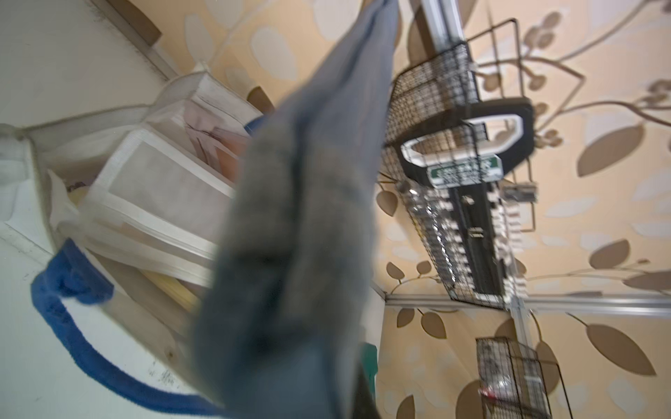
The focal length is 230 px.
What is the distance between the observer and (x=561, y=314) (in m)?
0.62

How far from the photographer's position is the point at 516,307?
660 millimetres

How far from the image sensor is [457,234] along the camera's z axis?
32.7 cm

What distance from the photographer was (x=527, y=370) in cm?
57.2

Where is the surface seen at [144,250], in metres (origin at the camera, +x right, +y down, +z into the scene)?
(-0.172, 0.036, 0.213)

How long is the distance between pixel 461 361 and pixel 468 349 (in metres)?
0.04

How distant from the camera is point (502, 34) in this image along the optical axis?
0.28m

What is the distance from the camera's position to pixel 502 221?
0.939 feet

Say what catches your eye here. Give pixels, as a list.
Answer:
- blue-grey pencil pouch (297, 235)

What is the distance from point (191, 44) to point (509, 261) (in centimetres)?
56.8

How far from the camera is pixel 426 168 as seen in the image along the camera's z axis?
279 mm

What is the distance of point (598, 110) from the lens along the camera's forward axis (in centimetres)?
31.1

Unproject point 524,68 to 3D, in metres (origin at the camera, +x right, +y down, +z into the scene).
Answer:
(0.242, -0.167, 0.298)

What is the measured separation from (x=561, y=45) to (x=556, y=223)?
32.3cm

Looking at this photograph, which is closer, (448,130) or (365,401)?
(365,401)

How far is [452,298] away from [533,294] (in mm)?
401

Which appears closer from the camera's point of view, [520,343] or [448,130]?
[448,130]

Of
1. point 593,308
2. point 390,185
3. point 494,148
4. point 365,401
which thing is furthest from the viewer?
point 593,308
